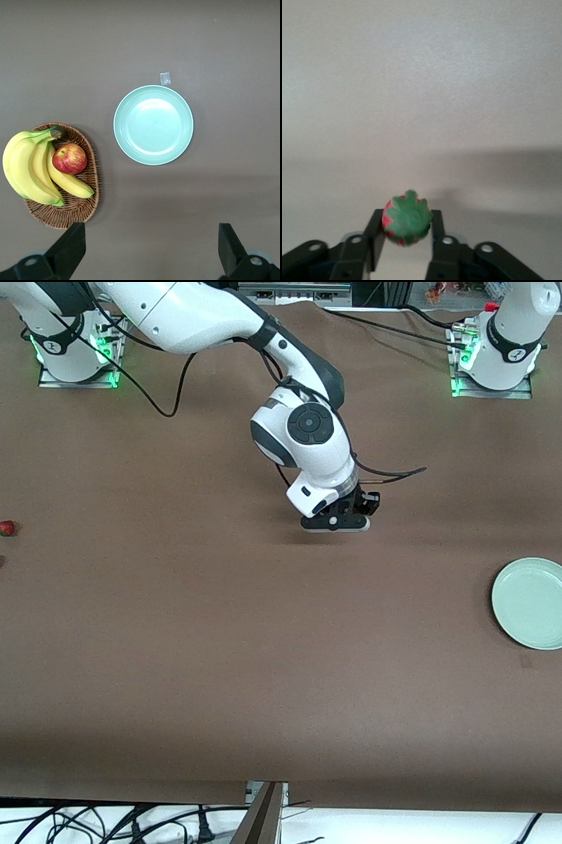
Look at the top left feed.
Operator: 4 inches: is the pale mint-green plate located at (x=154, y=125) wider than that? True or false?
Robot: true
Operator: I want to know how far the pale mint-green plate located at (x=154, y=125) is from the camera. No need to be exact. Say it as you would aloud.
Robot: twenty-three inches
